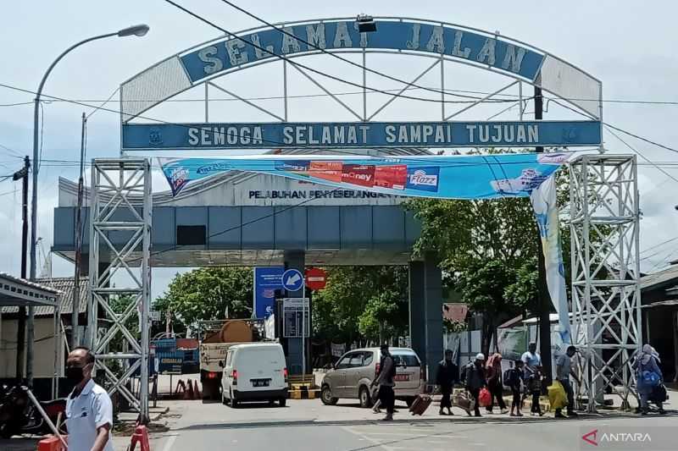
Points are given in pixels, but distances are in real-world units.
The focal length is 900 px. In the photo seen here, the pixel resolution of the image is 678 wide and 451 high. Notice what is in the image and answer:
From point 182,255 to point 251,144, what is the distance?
15.5 m

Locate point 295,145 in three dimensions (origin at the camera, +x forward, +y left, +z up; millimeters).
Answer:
(21766, 1056, 1948)

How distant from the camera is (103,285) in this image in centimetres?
2186

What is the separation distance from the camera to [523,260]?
3177 centimetres

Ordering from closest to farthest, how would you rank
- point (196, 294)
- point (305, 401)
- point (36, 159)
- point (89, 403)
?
1. point (89, 403)
2. point (36, 159)
3. point (305, 401)
4. point (196, 294)

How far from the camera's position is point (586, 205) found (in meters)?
22.1

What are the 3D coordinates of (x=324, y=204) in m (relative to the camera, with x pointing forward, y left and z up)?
(36.03, 0.59, 0.85)

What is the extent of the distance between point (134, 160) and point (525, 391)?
11352 millimetres

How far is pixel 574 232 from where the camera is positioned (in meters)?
22.6

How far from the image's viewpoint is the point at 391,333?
5728 centimetres

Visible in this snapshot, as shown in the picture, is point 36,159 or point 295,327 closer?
point 36,159

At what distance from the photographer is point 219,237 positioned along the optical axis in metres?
34.0

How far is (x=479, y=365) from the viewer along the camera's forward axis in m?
22.3

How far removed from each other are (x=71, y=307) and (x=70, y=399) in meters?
21.1

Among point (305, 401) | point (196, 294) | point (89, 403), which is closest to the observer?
point (89, 403)

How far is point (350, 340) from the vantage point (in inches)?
2963

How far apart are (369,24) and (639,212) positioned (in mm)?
8103

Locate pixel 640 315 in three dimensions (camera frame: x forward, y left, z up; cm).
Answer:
(2208, -739, -220)

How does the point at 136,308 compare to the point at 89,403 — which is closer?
the point at 89,403

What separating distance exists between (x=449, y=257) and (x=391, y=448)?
18.2 meters

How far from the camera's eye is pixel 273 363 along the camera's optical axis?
2753 centimetres

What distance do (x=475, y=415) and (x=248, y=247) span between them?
594 inches

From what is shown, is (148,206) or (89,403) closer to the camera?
(89,403)
